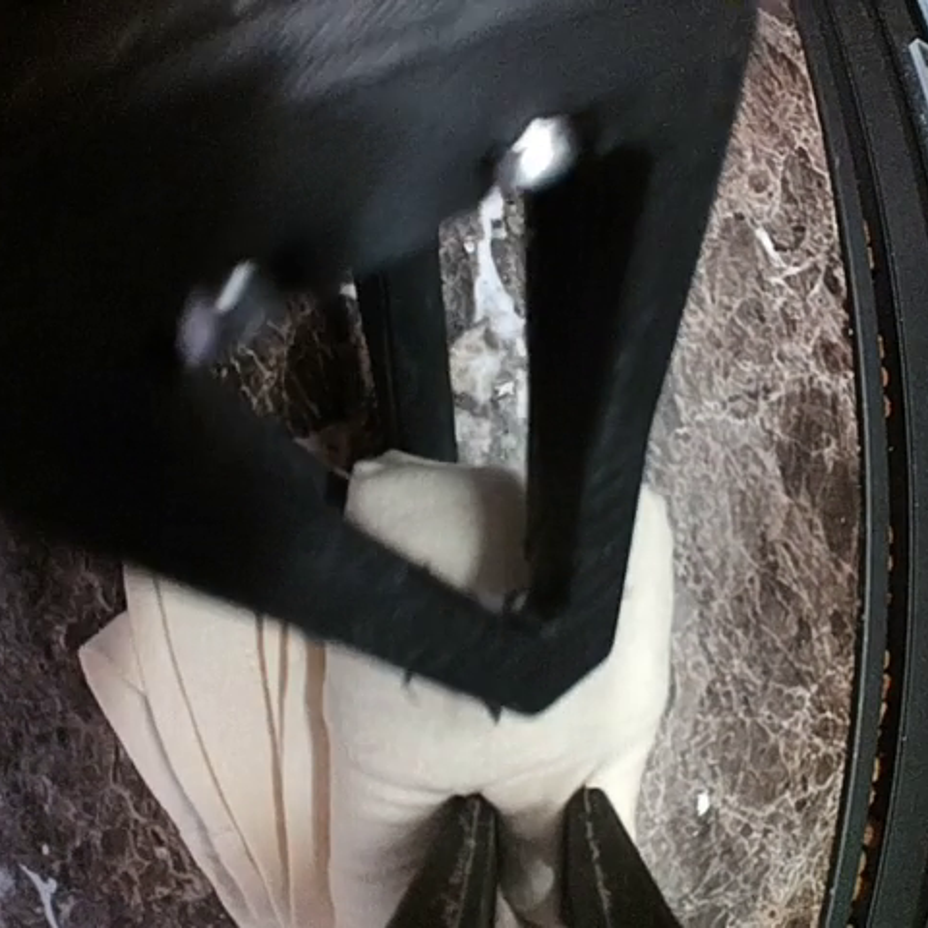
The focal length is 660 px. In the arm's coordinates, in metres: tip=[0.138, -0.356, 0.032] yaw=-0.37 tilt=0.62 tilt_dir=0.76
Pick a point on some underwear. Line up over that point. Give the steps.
Underwear: at (474, 764)
Spot straight below the gripper: (491, 770)
Offset right in the image ≈ -0.010 m
Offset up in the image ≈ 0.013 m
Image right, in the arm's axes = (cos(yaw), sin(yaw)) = (cos(-0.37), sin(-0.37)) = (0.932, -0.362)
Image up, in the arm's axes = (-sin(yaw), cos(yaw)) = (0.362, 0.932)
Move = offset right * image right + offset up * image up = -0.010 * (0.932, -0.362) + 0.013 * (0.362, 0.932) = (-0.005, 0.016) m
Target = tip + move = (0.138, -0.356) + (-0.005, 0.016) = (0.133, -0.340) m
Distance to move = sqrt((-0.005)^2 + 0.016^2) = 0.017 m
Lined up before moving (within 0.02 m)? 0.017 < 0.02, so yes
